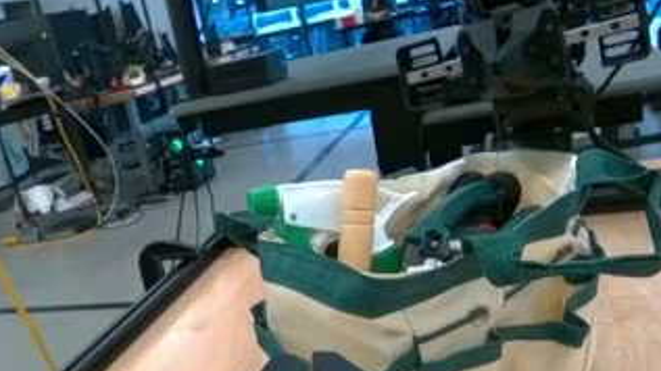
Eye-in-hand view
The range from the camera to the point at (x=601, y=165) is 0.357 m.
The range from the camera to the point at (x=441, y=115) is 1.105 m.
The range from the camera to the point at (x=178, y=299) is 0.683 m.
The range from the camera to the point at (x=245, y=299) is 0.652 m.
